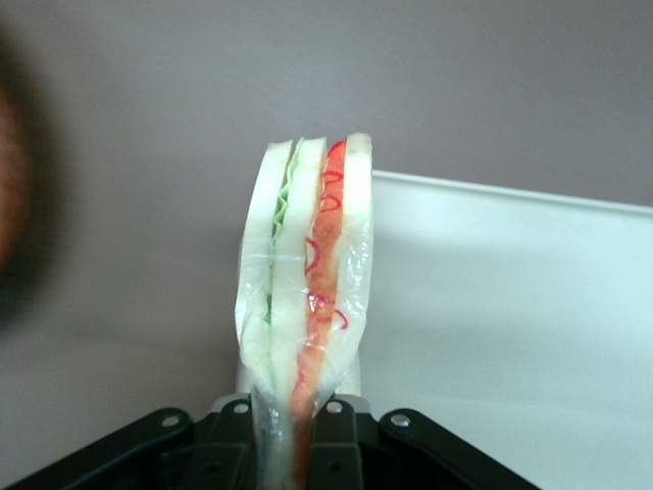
Now find how far the sandwich seen at (307, 296) is from the point at (264, 370). approximately 2.7 centimeters
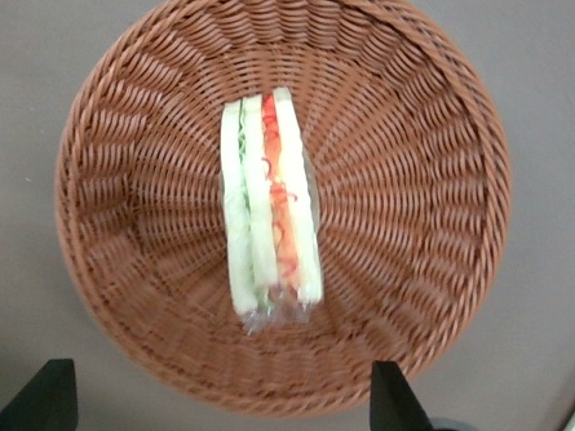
Now find how far the point at (29, 314) is from the basket seen at (403, 214). approximately 30.0 centimeters
